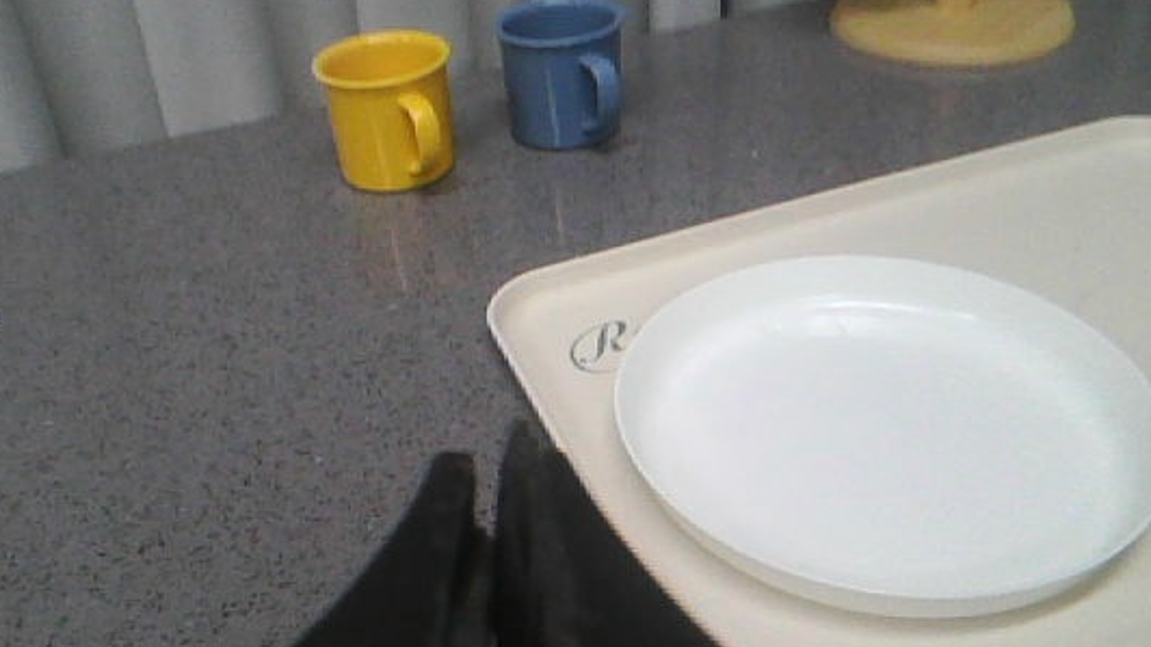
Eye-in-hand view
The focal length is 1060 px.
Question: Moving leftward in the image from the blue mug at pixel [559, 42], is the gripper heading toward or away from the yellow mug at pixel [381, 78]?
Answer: Toward

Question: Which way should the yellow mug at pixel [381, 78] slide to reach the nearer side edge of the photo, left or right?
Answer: Left

